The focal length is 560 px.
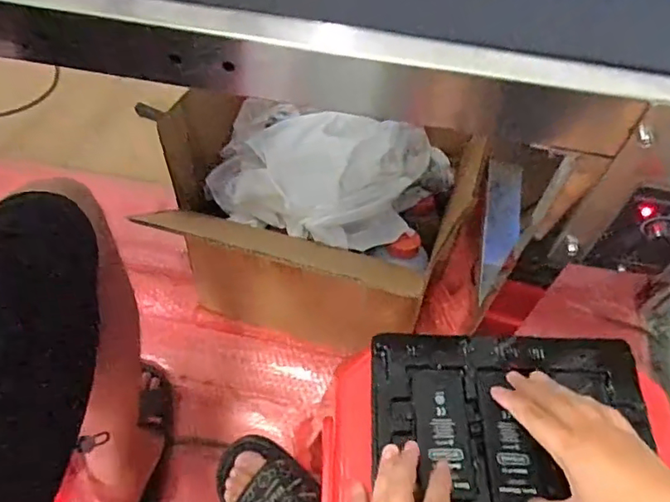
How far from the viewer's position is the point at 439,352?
1.647ft

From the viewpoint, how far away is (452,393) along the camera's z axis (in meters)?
0.481

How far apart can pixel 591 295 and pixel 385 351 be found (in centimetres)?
72.6

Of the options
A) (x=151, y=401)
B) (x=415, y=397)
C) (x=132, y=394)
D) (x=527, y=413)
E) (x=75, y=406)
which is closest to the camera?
(x=527, y=413)

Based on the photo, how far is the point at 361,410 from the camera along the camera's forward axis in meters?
0.489

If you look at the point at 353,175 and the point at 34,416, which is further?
the point at 353,175

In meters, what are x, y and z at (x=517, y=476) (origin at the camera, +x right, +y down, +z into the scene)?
(0.144, 0.178, 0.446)

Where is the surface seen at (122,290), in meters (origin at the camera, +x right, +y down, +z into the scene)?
(-0.275, 0.051, 0.728)

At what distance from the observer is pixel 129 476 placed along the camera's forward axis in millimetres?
812

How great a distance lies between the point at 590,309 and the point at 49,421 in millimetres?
938

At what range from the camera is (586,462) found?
388 millimetres

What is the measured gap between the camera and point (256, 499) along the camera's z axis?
2.207 ft

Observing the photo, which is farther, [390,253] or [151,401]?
[151,401]

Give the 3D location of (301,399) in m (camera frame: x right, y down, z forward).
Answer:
(-0.058, 0.259, 0.981)

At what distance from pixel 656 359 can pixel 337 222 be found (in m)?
0.708

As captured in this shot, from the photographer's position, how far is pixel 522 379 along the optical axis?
478mm

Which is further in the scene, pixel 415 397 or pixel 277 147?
pixel 277 147

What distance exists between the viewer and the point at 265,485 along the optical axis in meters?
0.676

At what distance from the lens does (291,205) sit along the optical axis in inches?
30.95

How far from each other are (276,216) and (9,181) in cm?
80.5

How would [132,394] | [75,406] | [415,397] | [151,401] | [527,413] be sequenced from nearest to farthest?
[527,413] → [415,397] → [75,406] → [132,394] → [151,401]

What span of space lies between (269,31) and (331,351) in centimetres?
71.8

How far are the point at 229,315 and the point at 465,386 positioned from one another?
566 millimetres
